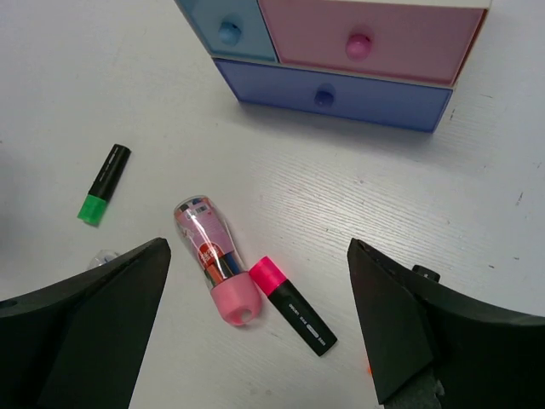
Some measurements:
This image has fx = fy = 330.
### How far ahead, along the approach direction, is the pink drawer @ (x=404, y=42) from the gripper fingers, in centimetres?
I'd say 16.3 centimetres.

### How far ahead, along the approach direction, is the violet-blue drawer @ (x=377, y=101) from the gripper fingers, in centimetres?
I'd say 20.2 centimetres.

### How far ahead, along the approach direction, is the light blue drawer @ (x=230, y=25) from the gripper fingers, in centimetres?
I'd say 21.5 centimetres.

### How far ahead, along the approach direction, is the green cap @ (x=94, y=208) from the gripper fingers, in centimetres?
I'd say 17.5 centimetres.

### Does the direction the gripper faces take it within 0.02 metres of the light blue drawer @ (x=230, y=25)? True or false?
false

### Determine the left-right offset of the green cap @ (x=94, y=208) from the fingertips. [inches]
8.4 inches left.

